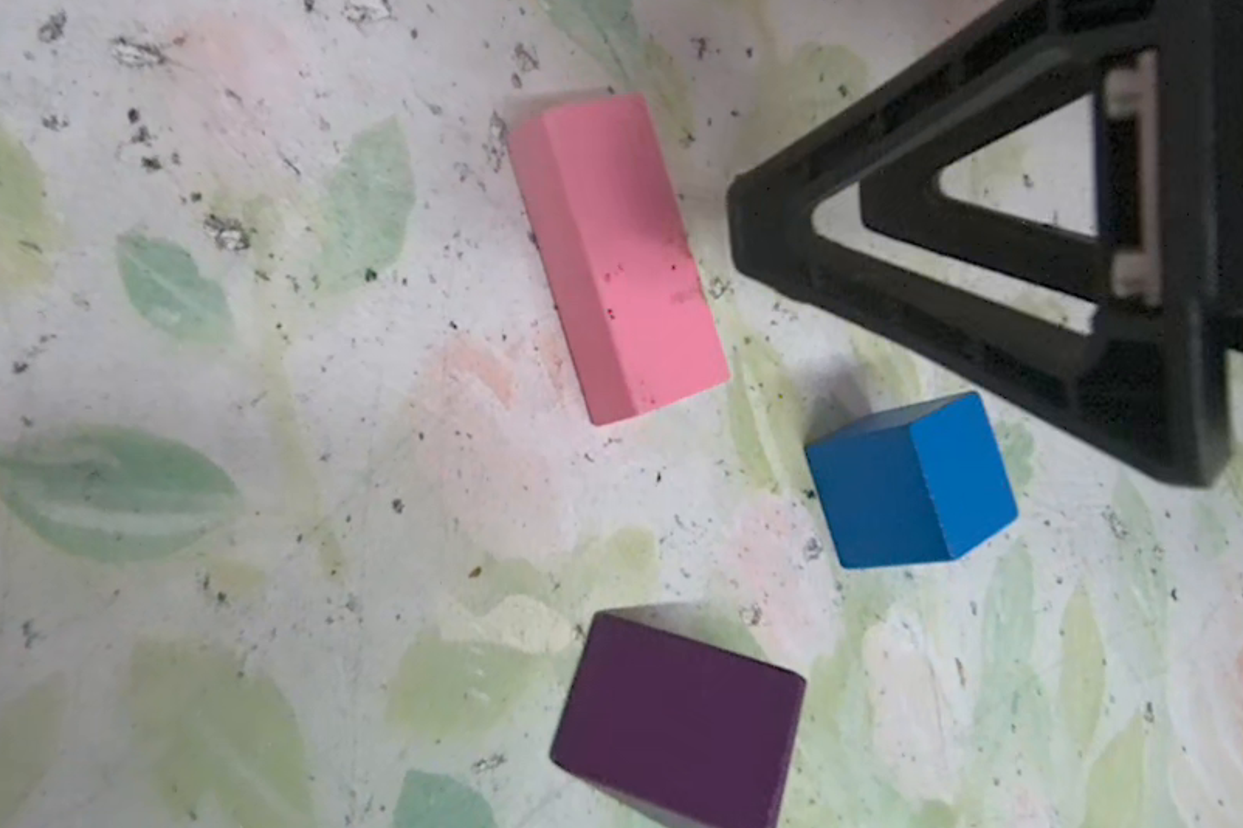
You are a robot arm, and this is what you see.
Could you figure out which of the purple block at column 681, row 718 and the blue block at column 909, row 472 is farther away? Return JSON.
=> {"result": "blue block"}
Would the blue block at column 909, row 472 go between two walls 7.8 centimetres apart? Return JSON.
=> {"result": true}
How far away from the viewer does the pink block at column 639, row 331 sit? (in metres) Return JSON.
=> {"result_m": 0.209}
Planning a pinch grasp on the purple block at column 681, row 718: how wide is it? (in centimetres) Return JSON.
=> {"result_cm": 4.2}
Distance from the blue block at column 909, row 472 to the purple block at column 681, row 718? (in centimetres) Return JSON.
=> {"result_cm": 7.7}
